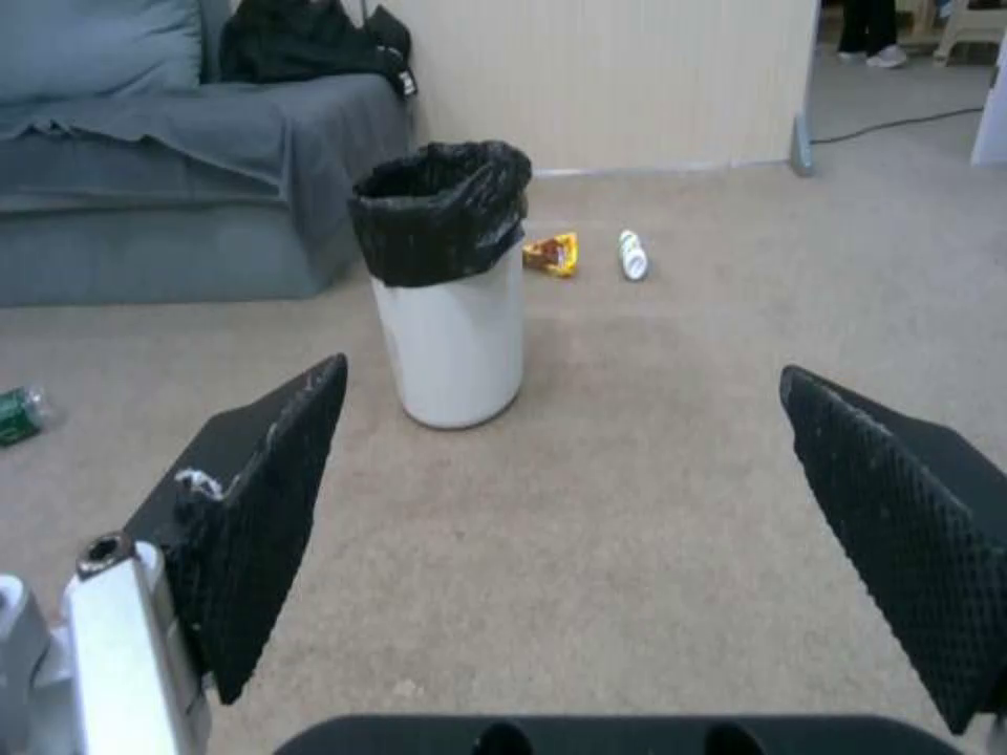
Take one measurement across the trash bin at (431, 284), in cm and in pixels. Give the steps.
Real size ≈ 19.8 cm
Edge pixels: (372, 284), (521, 284)
Apparent size = 521 − 372 = 149 px
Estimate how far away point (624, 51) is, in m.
1.525
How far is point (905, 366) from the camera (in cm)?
74.2
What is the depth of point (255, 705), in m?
0.464
